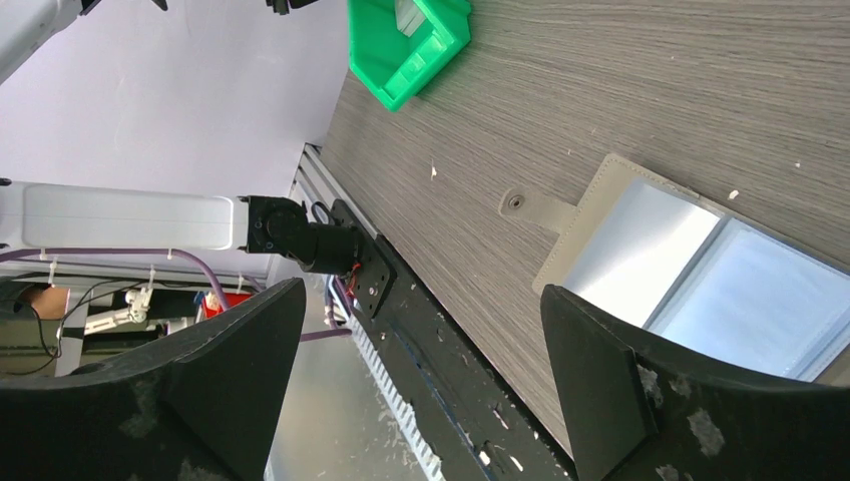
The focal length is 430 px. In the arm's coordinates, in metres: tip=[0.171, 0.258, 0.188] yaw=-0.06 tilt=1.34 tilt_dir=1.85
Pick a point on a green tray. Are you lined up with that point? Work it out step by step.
Green tray: pixel (402, 74)
Going straight down, the gripper lands at: (666, 322)
Gap right in the image ≈ -0.201 m
Gap up in the image ≈ 0.265 m
Image right, in the arm's axes = (cos(yaw), sin(yaw)) = (cos(-0.06), sin(-0.06)) = (0.998, -0.060)
Image up, in the arm's axes = (-sin(yaw), cos(yaw)) = (0.060, 0.998)
Move = gap right × image right + gap up × image up = -0.201 × (0.998, -0.060) + 0.265 × (0.060, 0.998) = (-0.185, 0.277) m
Goal = tip + move = (0.171, 0.258) + (-0.185, 0.277) = (-0.014, 0.535) m
Length of the move = √((-0.185)² + 0.277²) = 0.333 m
Lined up (within 0.02 m)? 0.333 ≥ 0.02, so no
